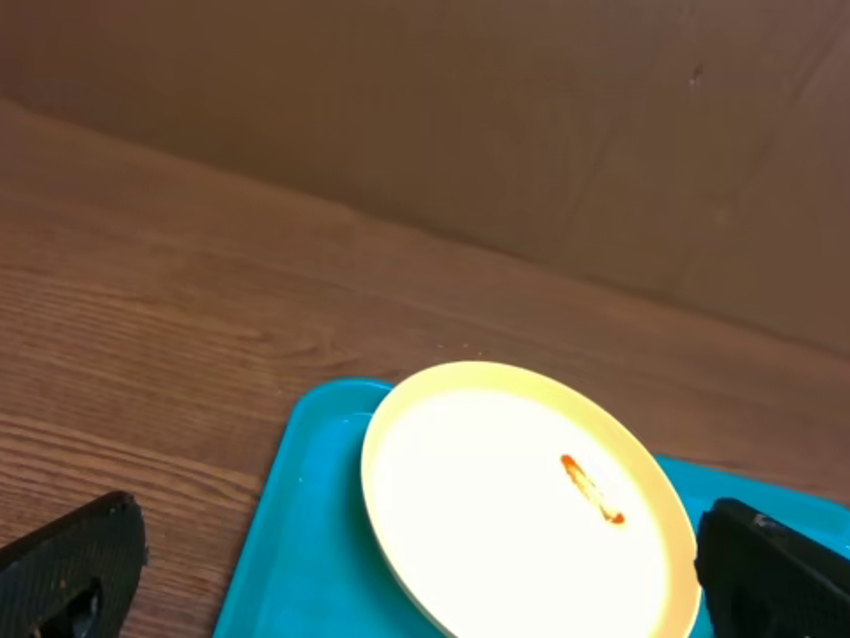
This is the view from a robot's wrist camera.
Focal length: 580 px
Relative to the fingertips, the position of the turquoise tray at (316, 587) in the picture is lower.
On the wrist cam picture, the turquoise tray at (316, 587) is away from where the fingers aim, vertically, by 145 mm down.
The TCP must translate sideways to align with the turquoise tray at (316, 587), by 46 mm to the left.
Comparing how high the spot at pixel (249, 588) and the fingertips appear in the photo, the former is lower.
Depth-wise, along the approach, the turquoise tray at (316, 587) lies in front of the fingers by 105 mm.
